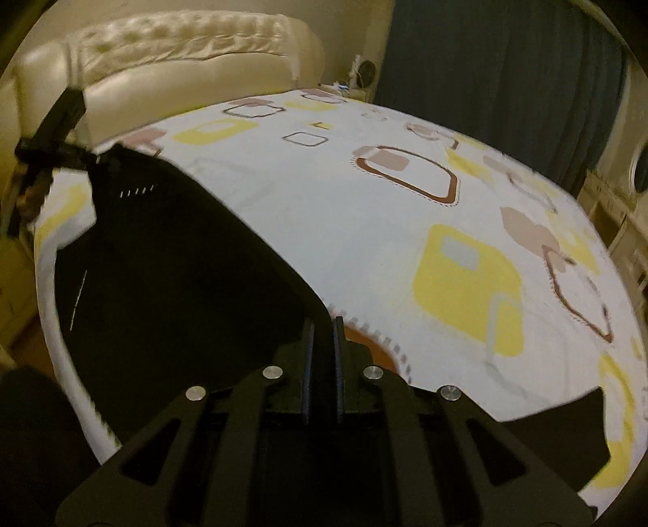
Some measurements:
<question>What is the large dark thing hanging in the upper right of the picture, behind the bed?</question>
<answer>It is a dark curtain.</answer>
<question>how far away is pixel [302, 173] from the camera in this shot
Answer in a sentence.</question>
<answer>The depth is 0.447 m.</answer>
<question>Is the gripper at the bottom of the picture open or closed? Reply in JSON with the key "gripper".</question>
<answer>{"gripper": "closed"}</answer>
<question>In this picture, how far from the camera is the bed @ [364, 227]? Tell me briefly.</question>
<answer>About 0.343 m from the camera.</answer>
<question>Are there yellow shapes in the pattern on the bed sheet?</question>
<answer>Yes, the bed sheet has yellow shapes in its pattern.</answer>
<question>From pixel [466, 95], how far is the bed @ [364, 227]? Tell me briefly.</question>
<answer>Around 2.678 m.</answer>
